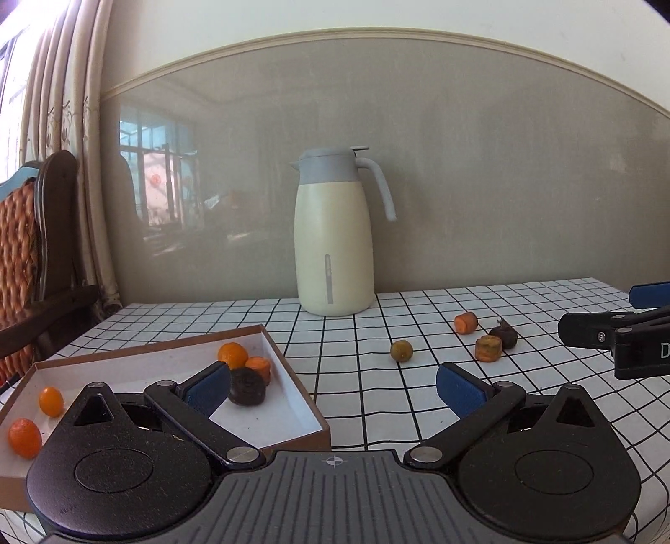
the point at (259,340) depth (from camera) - 37.9 centimetres
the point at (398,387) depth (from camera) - 31.5 centimetres
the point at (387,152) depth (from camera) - 57.1 centimetres
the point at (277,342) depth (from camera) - 43.8 centimetres
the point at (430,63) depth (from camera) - 51.0 centimetres
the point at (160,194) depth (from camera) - 60.4 centimetres
